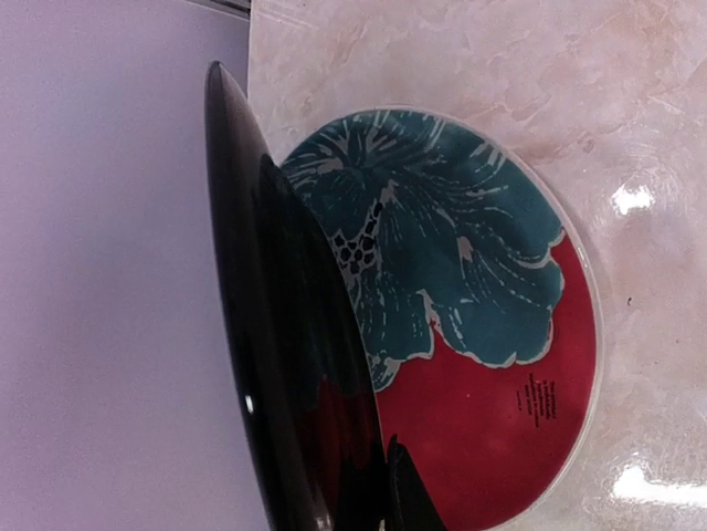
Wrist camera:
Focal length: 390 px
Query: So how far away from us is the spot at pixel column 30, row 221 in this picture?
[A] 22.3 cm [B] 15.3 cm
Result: A
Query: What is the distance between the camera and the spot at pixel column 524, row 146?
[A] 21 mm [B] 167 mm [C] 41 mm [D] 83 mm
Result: B
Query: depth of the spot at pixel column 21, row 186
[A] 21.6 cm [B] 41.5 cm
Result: A
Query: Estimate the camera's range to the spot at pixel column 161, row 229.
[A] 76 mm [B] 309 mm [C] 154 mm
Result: B
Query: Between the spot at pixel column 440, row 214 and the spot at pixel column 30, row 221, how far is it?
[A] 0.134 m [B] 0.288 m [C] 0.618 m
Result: B
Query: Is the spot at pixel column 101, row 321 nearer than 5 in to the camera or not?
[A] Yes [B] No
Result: B
